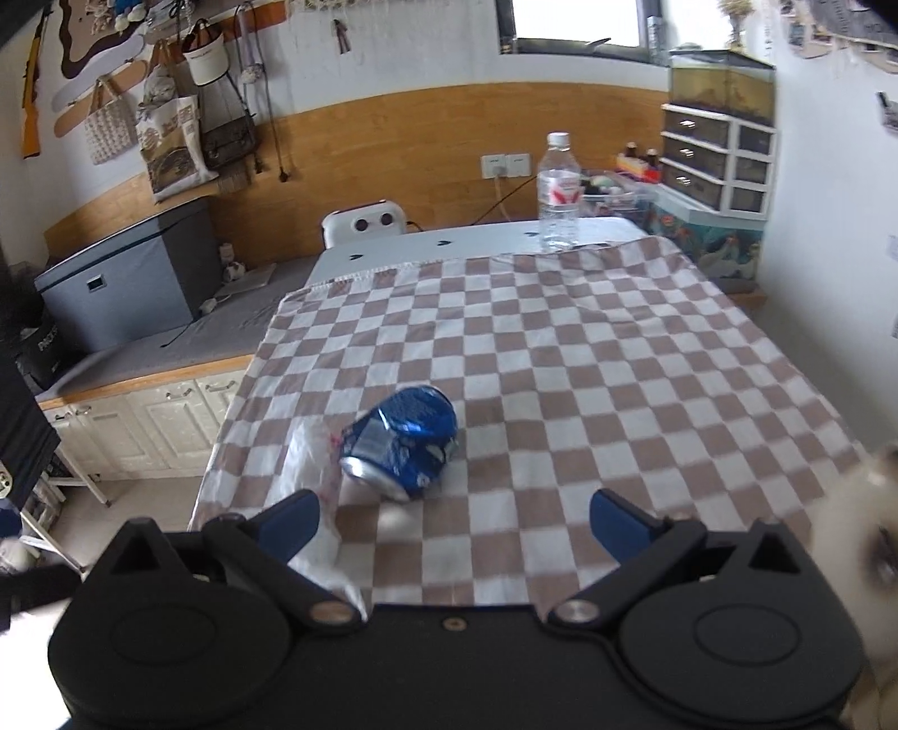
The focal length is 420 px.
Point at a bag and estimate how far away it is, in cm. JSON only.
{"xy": [169, 127], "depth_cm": 93.8}
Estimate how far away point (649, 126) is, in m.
1.177
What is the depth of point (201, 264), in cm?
116.5
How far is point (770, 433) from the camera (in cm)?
33.4
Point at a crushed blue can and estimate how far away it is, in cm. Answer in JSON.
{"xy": [400, 447], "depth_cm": 31.9}
